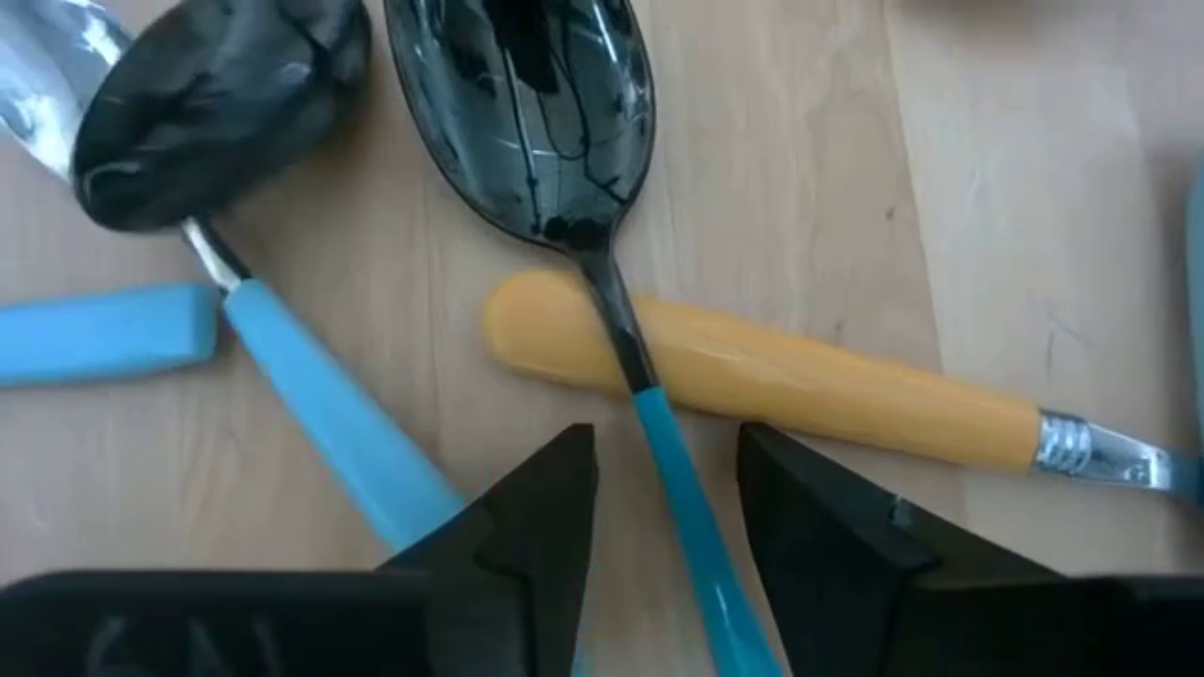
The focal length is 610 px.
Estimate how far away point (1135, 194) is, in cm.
10.6
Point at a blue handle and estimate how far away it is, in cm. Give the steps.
Pixel: (132, 331)
Opposite edges: (102, 295), (113, 377)
Size in the image = √((113 − 102)² + (377 − 295)²) = 83 px
Real size ≈ 1.3 cm
Depth = focal length × real size ÷ size in the image = 610 × 1.3 ÷ 83 = 9.6 cm
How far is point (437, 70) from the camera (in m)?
0.095
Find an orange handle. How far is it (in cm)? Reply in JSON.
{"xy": [742, 369], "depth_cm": 9.2}
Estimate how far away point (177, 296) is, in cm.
9.2
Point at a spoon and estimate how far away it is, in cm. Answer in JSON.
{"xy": [523, 72], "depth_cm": 9.5}
